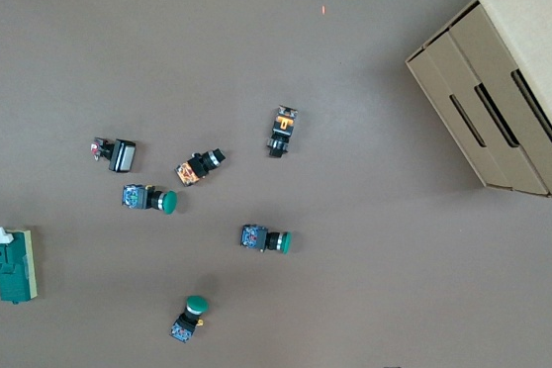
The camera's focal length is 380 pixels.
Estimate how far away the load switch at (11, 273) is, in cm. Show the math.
Physical size ≈ 12.5 cm
Opposite edges: (7, 229), (15, 302)
Size in the image = √((15 − 7)² + (302 − 229)²) = 73 px
Distance = focal length × physical size ÷ size in the image = 380 × 12.5 ÷ 73 = 65.1 cm
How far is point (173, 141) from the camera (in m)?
0.615
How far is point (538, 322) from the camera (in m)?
0.679
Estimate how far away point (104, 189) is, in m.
0.632
